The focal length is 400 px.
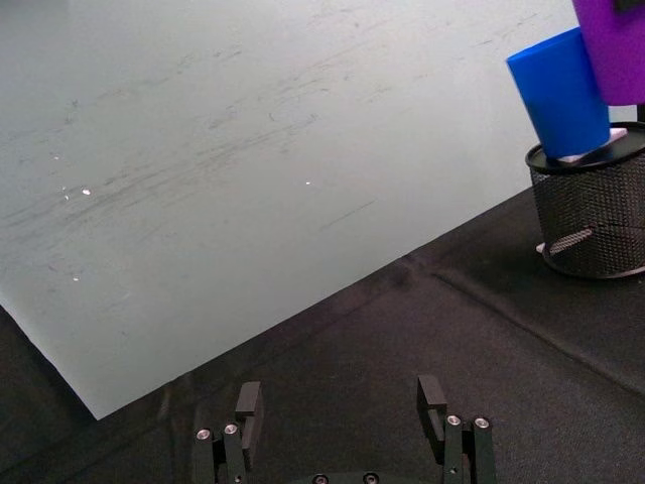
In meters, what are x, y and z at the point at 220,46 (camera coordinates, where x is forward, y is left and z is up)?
(0.595, 0.156, 0.284)

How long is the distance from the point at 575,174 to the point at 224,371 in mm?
349

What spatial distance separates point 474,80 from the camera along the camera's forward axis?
75.8 centimetres

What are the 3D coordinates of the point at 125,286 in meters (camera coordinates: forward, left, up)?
(0.649, 0.326, -0.084)

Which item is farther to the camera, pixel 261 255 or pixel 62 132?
pixel 261 255

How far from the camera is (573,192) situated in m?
0.288

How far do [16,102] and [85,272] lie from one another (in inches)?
10.15

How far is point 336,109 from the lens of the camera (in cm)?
68.2

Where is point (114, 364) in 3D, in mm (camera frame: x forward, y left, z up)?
(680, 362, -222)

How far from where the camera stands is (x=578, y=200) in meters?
0.288

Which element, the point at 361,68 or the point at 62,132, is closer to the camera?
the point at 62,132

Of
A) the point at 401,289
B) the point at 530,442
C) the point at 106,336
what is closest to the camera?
the point at 530,442

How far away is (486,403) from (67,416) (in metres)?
0.623

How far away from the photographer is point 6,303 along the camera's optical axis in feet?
1.955

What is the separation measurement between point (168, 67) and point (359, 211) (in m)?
0.398

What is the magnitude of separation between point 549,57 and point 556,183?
0.091 meters

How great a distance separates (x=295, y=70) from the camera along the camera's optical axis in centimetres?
64.1

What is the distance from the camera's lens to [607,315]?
0.283 m

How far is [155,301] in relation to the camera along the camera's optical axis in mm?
673

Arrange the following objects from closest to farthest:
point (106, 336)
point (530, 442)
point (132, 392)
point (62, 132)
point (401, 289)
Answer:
point (530, 442) < point (401, 289) < point (62, 132) < point (106, 336) < point (132, 392)

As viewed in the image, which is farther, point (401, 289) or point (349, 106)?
point (349, 106)

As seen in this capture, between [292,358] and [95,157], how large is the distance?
437mm

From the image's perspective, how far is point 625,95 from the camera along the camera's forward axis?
0.825 ft
